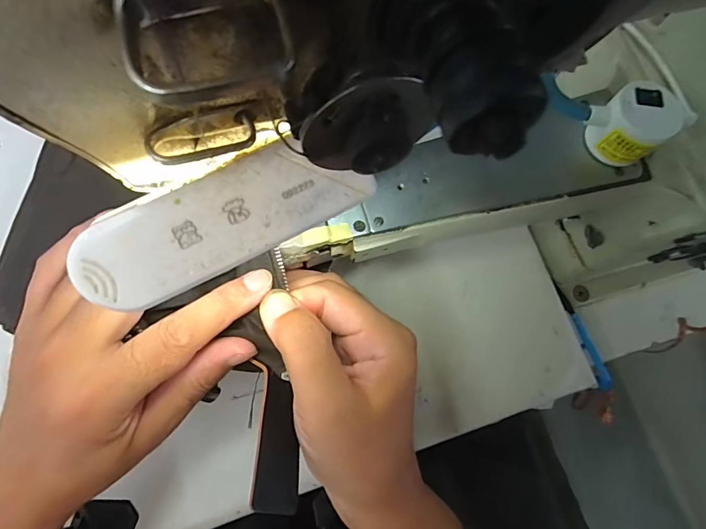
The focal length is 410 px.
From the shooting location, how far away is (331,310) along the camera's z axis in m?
0.207

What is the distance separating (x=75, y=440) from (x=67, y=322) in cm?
4.9

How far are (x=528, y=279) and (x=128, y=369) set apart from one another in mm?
311

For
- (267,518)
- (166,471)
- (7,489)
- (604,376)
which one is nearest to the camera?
(7,489)

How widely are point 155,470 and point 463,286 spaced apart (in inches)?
11.20

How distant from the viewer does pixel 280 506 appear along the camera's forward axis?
17.3 cm

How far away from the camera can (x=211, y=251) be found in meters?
0.102

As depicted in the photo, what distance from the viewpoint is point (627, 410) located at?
0.578 metres

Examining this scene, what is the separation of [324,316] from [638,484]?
626mm

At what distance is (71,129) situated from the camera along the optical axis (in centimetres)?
8.0

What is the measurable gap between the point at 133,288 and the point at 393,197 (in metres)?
0.157

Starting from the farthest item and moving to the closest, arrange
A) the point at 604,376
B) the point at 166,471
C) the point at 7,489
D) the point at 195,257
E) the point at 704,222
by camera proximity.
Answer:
the point at 604,376
the point at 166,471
the point at 704,222
the point at 7,489
the point at 195,257

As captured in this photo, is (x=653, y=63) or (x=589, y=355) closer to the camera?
(x=653, y=63)

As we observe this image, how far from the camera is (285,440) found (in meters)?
0.187

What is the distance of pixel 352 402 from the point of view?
182 millimetres

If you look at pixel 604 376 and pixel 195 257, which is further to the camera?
pixel 604 376

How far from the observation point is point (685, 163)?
0.243 metres

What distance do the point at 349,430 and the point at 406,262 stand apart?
19.6 centimetres

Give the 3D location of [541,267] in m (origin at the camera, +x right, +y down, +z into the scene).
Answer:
(0.167, 0.003, 0.362)

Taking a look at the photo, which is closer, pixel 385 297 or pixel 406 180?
pixel 406 180

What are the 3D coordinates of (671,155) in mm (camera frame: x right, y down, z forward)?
(194, -66, 249)

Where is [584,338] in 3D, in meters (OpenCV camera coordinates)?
(0.203, 0.065, 0.360)

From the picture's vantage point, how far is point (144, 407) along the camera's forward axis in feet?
0.648
